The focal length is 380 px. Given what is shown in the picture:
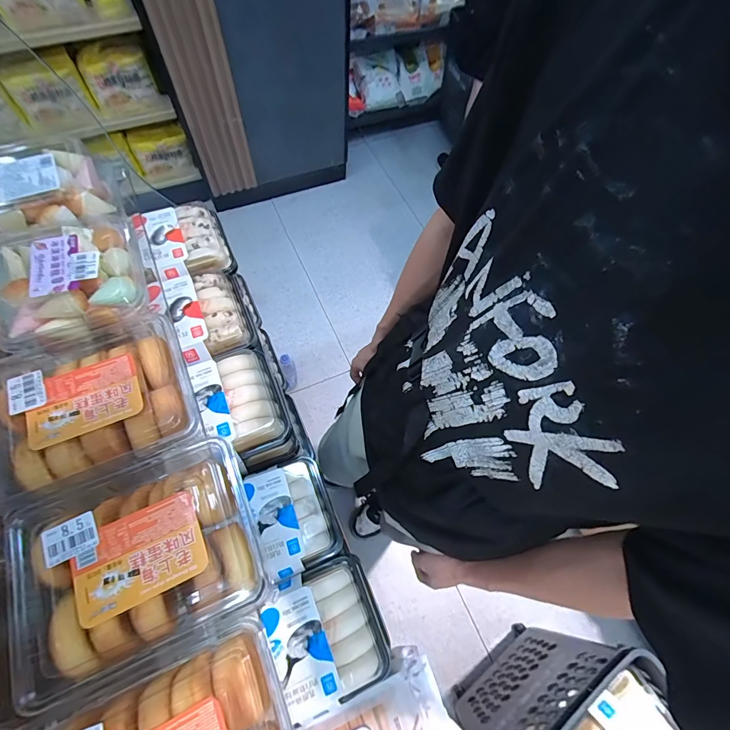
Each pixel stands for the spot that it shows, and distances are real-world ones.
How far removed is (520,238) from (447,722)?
61.1cm

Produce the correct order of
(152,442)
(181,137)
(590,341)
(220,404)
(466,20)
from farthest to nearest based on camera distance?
(181,137), (466,20), (220,404), (152,442), (590,341)

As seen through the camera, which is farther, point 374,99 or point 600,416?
point 374,99

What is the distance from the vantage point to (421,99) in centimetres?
179.1

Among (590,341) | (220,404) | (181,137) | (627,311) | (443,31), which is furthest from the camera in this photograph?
(443,31)

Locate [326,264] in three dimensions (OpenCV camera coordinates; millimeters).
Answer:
(-158, -416, 1560)

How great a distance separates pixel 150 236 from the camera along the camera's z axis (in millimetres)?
625

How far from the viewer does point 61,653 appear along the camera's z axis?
280mm

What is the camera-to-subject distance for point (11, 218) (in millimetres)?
429

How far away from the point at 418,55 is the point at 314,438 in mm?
1724

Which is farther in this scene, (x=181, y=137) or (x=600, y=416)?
(x=181, y=137)

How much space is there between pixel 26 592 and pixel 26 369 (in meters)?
0.203

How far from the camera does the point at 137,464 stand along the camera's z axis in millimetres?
348

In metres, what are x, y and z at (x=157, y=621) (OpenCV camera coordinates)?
(-0.161, 0.200, 0.295)

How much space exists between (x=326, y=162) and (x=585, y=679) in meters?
1.839

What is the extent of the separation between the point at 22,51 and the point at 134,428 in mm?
1246

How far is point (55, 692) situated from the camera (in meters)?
0.270

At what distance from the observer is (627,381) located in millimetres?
186

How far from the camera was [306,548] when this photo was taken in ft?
1.748

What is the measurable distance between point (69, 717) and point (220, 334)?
0.429m

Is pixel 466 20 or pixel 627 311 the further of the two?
pixel 466 20

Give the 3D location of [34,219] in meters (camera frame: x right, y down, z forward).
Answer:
(-0.396, -0.174, 0.453)

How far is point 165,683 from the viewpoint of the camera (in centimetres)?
28.2
